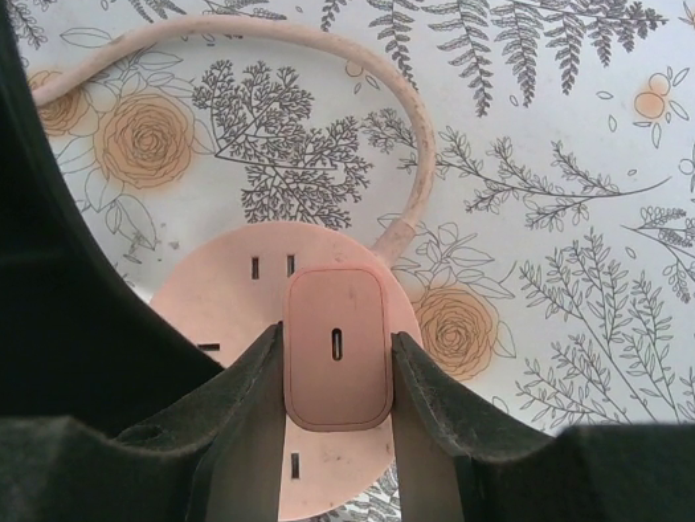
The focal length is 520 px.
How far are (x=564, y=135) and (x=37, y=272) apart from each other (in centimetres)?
20.4

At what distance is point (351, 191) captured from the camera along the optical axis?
0.707 ft

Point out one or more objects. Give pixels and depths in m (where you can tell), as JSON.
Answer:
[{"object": "pink plug", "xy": [338, 306], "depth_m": 0.133}, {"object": "pink cable", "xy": [413, 118]}]

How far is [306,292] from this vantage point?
0.441ft

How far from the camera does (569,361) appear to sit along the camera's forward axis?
0.214 meters

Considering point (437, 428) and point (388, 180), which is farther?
point (388, 180)

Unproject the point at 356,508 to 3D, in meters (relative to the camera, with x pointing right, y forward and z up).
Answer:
(0.004, 0.208, -0.100)

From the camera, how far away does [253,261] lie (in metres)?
0.182

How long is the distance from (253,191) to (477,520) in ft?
0.580

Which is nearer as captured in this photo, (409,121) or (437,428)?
(437,428)

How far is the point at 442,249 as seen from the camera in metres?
0.215

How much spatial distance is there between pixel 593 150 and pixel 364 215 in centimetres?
10.1

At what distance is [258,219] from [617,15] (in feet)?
0.574

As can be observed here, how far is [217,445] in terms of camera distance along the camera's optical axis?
0.068 metres

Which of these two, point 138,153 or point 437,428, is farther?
point 138,153

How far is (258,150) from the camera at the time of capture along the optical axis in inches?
8.48

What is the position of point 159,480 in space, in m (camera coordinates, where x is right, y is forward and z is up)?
(-0.018, 0.048, -0.021)

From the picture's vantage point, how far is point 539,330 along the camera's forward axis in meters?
0.215
